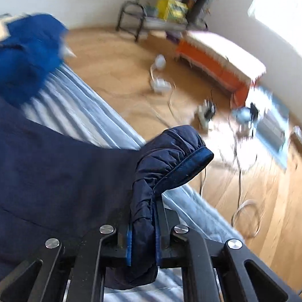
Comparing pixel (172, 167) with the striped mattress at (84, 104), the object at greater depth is the striped mattress at (84, 104).
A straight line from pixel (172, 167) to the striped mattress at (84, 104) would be 11.1 inches long.
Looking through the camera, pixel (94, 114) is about 12.7 inches away.
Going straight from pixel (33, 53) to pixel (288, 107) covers 123.8 inches.
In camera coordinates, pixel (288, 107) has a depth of 84.2 inches.
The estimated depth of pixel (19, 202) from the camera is 5.9 inches.
